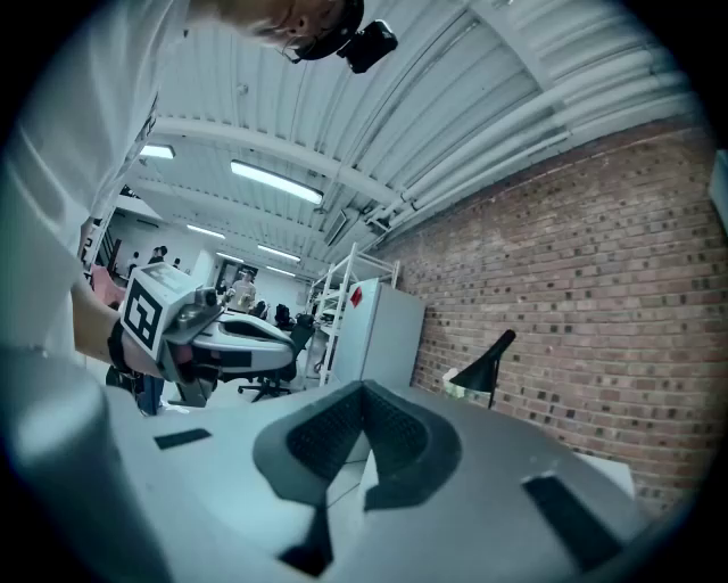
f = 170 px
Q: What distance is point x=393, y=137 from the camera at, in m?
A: 1.338 m
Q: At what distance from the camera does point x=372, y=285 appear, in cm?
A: 129.8 cm
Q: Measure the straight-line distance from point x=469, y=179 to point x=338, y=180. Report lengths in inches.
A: 54.6 in
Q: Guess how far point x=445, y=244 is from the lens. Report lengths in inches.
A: 61.3 in
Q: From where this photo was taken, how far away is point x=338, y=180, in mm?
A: 1802 mm
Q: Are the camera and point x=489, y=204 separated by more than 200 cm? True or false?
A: false
